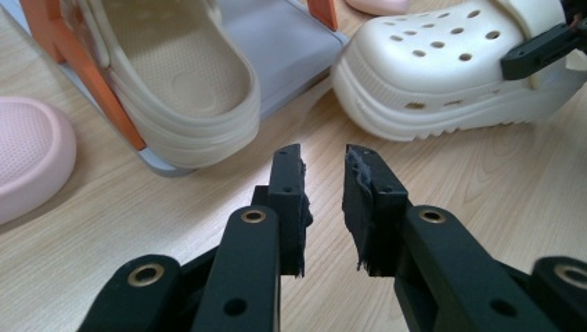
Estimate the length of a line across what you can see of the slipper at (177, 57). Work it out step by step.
Physical size ≈ 8.4 cm
Edges: (118, 96), (222, 28)
Apparent size = √((222 - 118)² + (96 - 28)²) = 124 px
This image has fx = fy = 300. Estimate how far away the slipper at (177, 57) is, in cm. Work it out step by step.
Depth = focal length × physical size / apparent size = 300 × 8.4 / 124 = 20.3 cm
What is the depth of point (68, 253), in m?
0.19
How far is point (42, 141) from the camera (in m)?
0.19
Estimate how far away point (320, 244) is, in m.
0.22
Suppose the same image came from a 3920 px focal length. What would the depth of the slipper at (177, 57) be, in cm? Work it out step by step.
Depth = focal length × physical size / apparent size = 3920 × 8.4 / 124 = 265.5 cm
